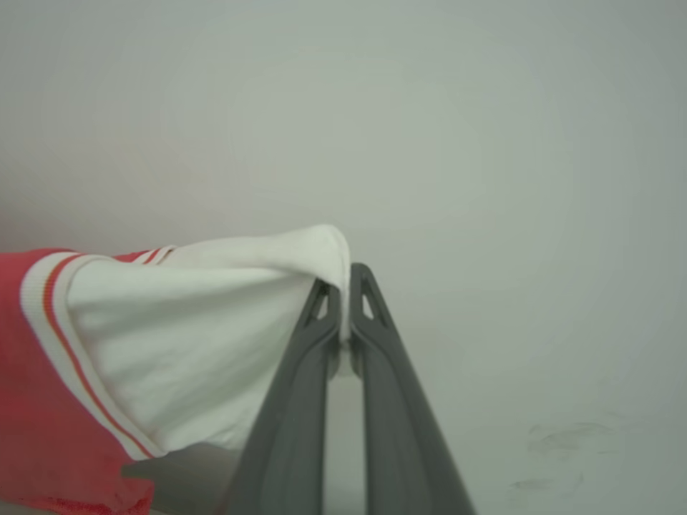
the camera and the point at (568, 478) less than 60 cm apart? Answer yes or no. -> yes
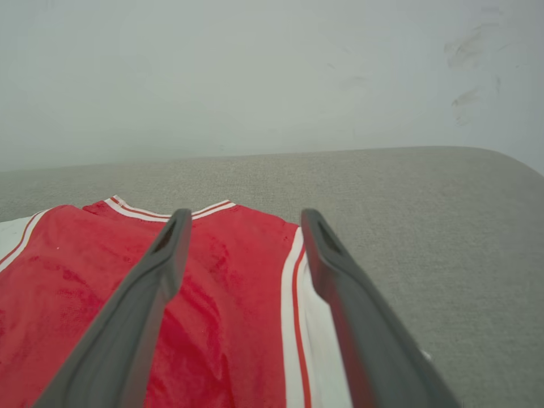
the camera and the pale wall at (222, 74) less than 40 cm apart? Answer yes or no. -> no
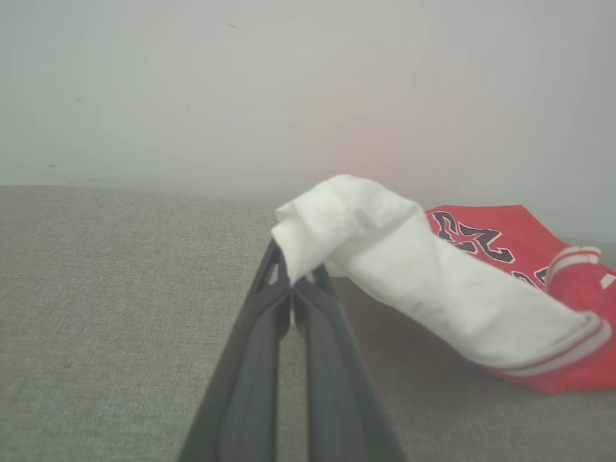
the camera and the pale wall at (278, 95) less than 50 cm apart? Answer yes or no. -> yes
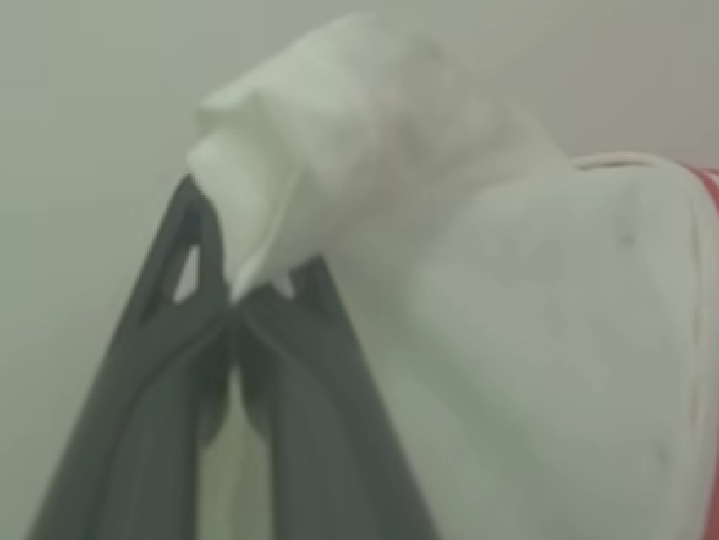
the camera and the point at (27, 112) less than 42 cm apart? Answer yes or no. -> yes
